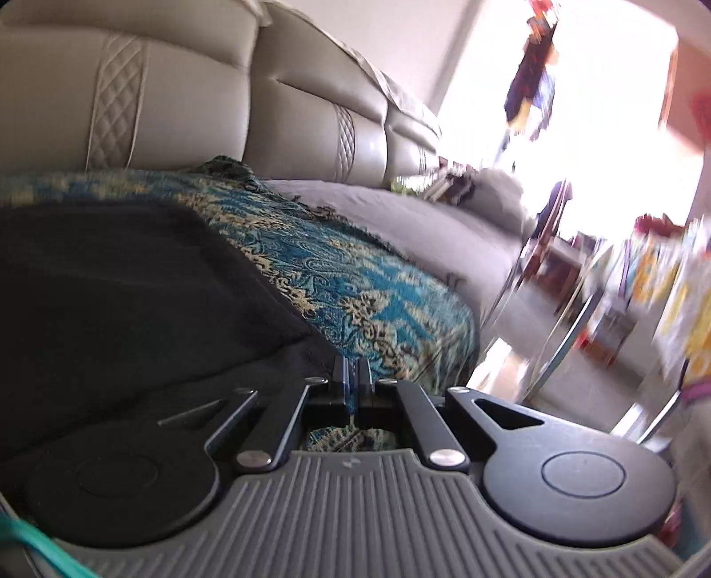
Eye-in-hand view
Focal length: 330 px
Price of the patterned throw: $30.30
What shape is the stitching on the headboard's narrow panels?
Diamond-shaped

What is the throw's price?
$30.30

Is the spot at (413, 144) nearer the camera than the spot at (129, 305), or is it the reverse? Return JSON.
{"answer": "spot at (129, 305)"}

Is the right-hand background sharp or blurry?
Blurry

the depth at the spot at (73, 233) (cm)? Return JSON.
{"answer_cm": 16.2}

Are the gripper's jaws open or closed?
The gripper's jaws are closed or nearly closed.

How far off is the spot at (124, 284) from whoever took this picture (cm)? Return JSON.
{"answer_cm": 15.0}

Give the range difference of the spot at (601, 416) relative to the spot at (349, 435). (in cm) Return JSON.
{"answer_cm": 102.0}

